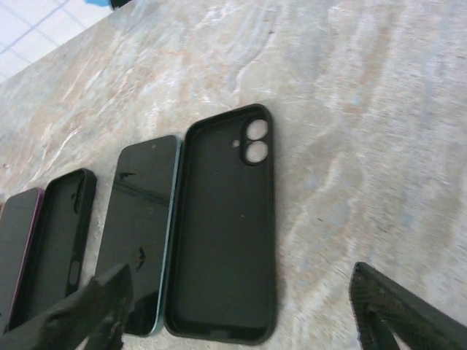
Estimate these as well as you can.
To grasp the empty phone case located at (221, 226), the jaws have to slide left.
Moving straight along its axis, the tool tip reaches the level of the magenta-edged phone located at (14, 248) after 6 inches.
The horizontal offset in the image from the tool tip to the magenta-edged phone located at (14, 248) is 9 inches to the left.
